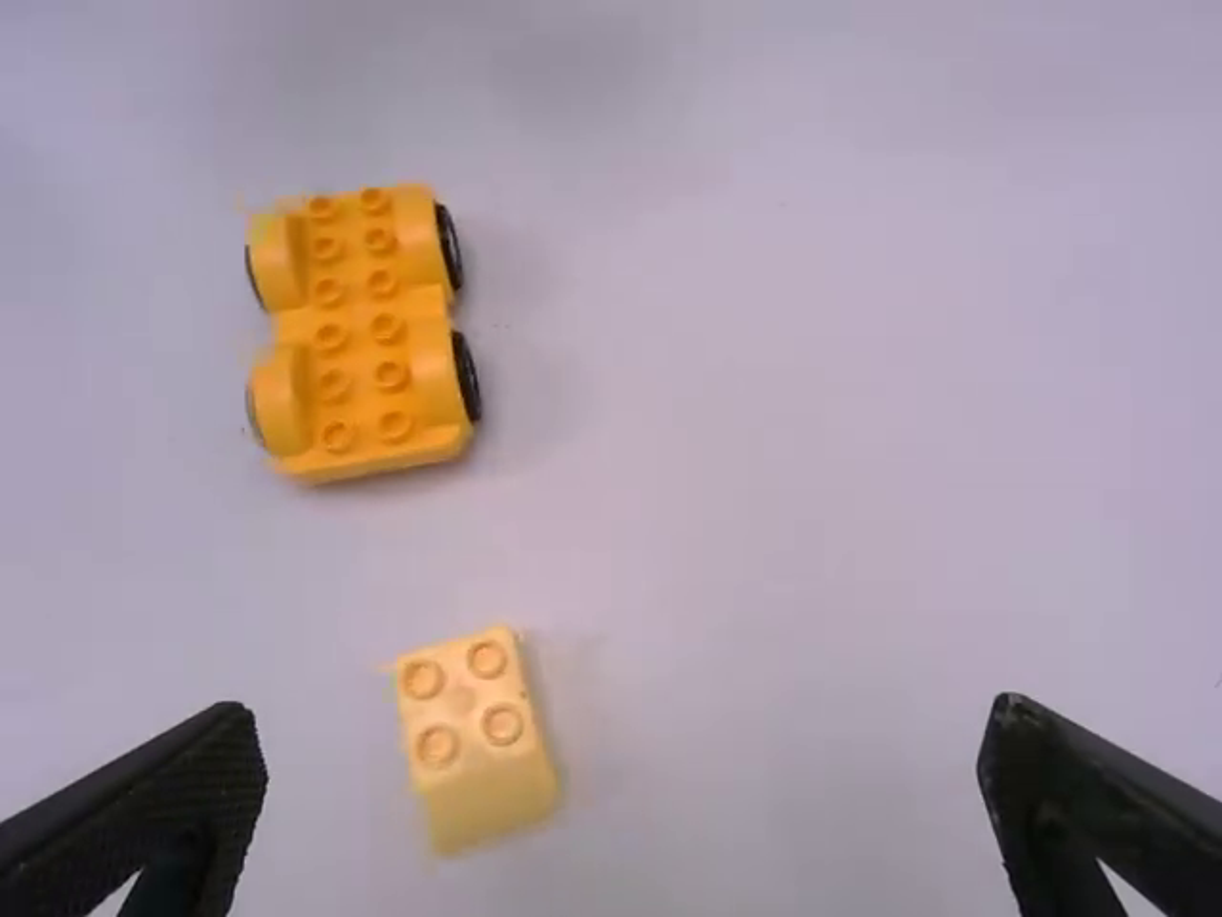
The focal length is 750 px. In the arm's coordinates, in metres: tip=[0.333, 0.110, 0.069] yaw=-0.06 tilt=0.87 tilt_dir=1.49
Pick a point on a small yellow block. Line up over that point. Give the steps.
Small yellow block: pixel (485, 782)
Going straight down, the gripper lands at: (614, 769)
Offset right in the image: about -0.030 m
Offset up in the image: about -0.003 m
Image right, in the arm's axes = (cos(yaw), sin(yaw)) = (cos(-0.06), sin(-0.06)) = (0.998, -0.060)
Image up, in the arm's axes = (-sin(yaw), cos(yaw)) = (0.060, 0.998)
Move = offset right * image right + offset up * image up = -0.030 * (0.998, -0.060) + (-0.003) * (0.060, 0.998) = (-0.030, -0.001) m
Target = tip + move = (0.333, 0.110) + (-0.030, -0.001) = (0.303, 0.109) m
Distance to move = sqrt((-0.030)^2 + (-0.001)^2) = 0.030 m
Already lined up (within 0.02 m)? 0.030 >= 0.02, so no
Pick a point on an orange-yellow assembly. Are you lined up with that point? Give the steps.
Orange-yellow assembly: pixel (363, 386)
Going straight down, the gripper lands at: (614, 769)
Offset right in the image: about -0.070 m
Offset up in the image: about 0.101 m
Image right, in the arm's axes = (cos(yaw), sin(yaw)) = (cos(-0.06), sin(-0.06)) = (0.998, -0.060)
Image up, in the arm's axes = (-sin(yaw), cos(yaw)) = (0.060, 0.998)
Move = offset right * image right + offset up * image up = -0.070 * (0.998, -0.060) + 0.101 * (0.060, 0.998) = (-0.064, 0.105) m
Target = tip + move = (0.333, 0.110) + (-0.064, 0.105) = (0.269, 0.215) m
Distance to move = sqrt((-0.064)^2 + 0.105^2) = 0.123 m
Lined up (within 0.02 m)? 0.123 >= 0.02, so no
